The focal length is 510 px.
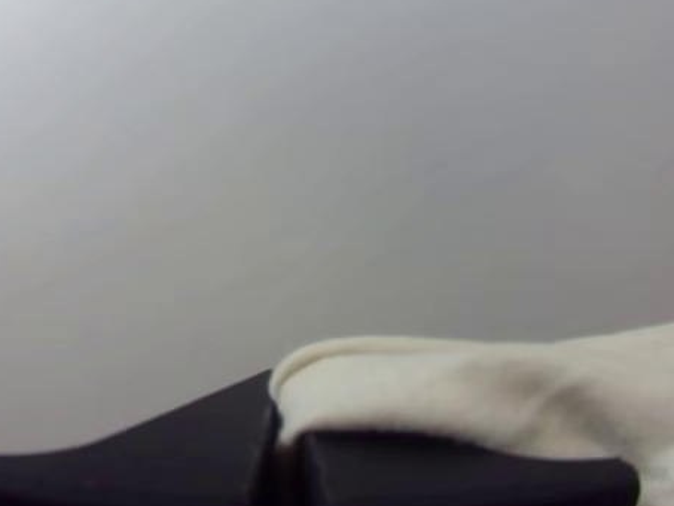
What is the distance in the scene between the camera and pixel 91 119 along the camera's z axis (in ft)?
1.324

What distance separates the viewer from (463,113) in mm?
419

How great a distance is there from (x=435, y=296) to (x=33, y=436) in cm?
35.4

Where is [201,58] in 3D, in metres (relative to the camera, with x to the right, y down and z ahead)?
(-0.116, -0.171, 0.415)

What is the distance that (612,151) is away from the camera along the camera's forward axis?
42.3 cm

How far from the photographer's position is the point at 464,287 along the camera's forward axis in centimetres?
39.8

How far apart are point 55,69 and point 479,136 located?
39.1 centimetres

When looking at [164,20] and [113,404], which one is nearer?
[113,404]

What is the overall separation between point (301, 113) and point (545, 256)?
0.770 feet

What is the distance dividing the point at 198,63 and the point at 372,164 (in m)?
0.176

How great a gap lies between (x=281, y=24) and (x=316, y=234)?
0.193 m

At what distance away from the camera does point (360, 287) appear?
1.291ft

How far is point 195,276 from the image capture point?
1.275 feet

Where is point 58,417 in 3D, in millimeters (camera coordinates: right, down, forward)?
(-227, 138, 365)

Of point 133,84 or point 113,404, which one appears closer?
point 113,404

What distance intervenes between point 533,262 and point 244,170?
0.248 meters

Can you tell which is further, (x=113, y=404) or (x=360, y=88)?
(x=360, y=88)

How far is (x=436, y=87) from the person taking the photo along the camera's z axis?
1.381 ft

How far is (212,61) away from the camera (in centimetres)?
41.5

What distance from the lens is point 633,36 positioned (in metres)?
0.444

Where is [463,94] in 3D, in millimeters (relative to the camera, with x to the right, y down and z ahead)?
(112, -136, 421)
